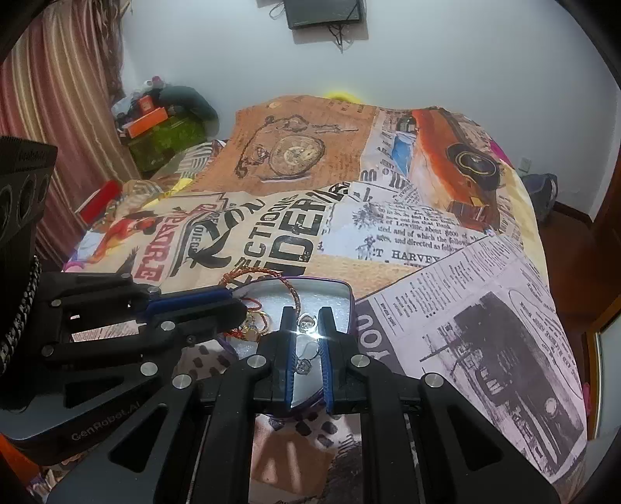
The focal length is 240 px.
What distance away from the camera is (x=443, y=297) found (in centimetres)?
17.5

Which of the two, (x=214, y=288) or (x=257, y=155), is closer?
(x=214, y=288)

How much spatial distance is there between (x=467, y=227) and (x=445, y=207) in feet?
0.64

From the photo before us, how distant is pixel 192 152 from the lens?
3.288 feet

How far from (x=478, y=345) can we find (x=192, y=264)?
0.907ft

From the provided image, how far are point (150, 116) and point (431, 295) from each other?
1.65m

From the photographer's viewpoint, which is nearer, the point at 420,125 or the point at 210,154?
the point at 420,125

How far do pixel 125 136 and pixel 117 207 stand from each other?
90.2 cm

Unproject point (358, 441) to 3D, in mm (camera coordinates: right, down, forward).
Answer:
(34, 112, 110)

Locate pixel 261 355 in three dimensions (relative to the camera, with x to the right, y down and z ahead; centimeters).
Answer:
(-1.5, 3.6, 8.2)

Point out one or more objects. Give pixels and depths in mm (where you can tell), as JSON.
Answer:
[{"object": "striped curtain", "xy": [58, 97]}, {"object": "earrings", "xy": [307, 322], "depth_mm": 153}]

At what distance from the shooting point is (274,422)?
5.04 inches

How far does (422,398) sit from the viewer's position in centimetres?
6.1

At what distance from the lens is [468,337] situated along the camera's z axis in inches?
5.61

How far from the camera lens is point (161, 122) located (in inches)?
45.68

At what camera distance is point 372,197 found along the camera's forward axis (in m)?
0.35

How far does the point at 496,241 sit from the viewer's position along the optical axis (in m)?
0.20

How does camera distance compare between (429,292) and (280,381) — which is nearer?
(280,381)
